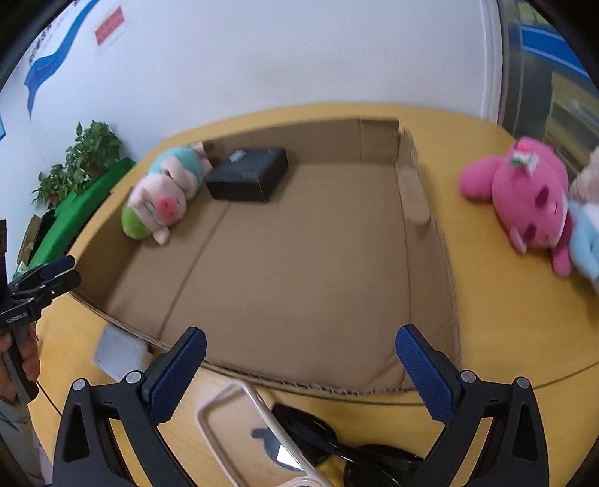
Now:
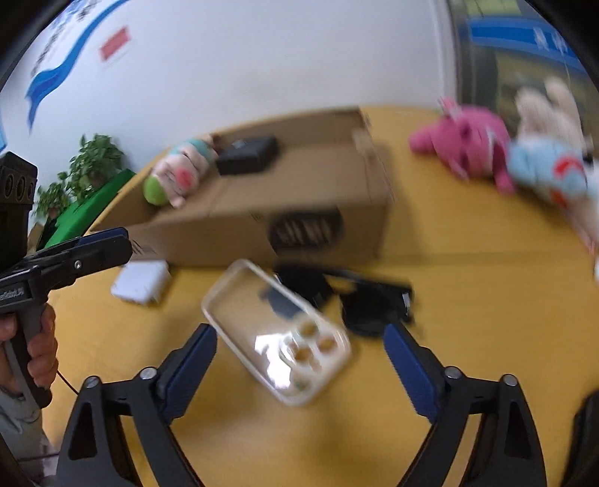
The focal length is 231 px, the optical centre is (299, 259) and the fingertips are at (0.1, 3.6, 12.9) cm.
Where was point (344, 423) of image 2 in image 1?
out of view
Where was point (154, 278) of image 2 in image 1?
[134, 358]
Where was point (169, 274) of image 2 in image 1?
[150, 353]
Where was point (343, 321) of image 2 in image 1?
[344, 481]
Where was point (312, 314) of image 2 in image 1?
[308, 474]
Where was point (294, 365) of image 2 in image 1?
out of view
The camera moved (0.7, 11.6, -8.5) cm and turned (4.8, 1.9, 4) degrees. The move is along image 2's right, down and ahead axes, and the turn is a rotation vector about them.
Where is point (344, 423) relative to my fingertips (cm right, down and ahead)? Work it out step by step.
Same point in image 1: out of view, so can't triangulate
Depth ~ 13.4 cm
Right of the camera ~ 3.3 cm
Down from the camera ~ 11.8 cm
Offset = (right, down, depth) - fingertips = (3.3, 11.8, 13.4) - (0.1, 3.6, 12.9) = (3.2, 8.2, 0.5) cm
Between the fingers? no
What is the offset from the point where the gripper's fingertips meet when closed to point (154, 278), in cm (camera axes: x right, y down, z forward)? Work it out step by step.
Same point in image 1: (134, 358)
Lens distortion: too large to triangulate
Depth ~ 24.5 cm
Right of the camera ~ -18.1 cm
Down from the camera ~ 2.3 cm
Offset = (right, down, depth) - fingertips = (-18.1, 2.3, 24.5) - (0.1, 3.6, 12.9) = (-18.2, -1.3, 11.6) cm
Between the fingers? no
